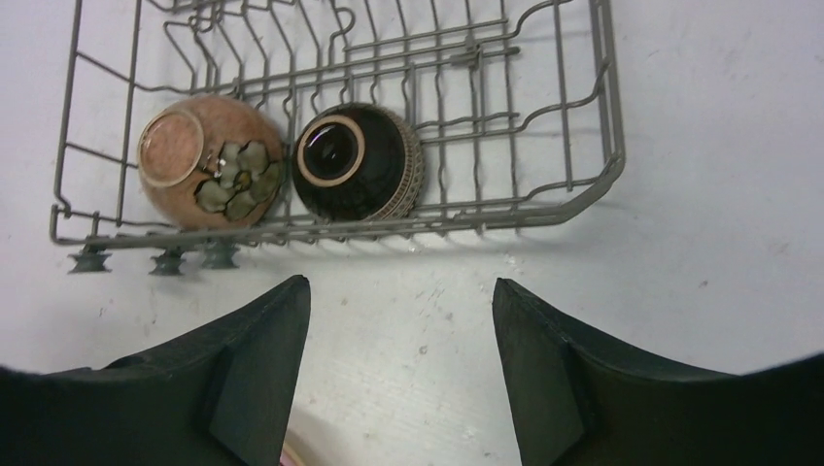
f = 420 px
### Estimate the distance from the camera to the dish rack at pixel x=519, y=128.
0.339 m.

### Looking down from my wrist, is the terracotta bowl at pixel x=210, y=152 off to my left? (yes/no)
Yes.

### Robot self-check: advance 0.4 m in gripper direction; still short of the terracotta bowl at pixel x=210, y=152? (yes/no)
No.

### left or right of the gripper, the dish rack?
Right.

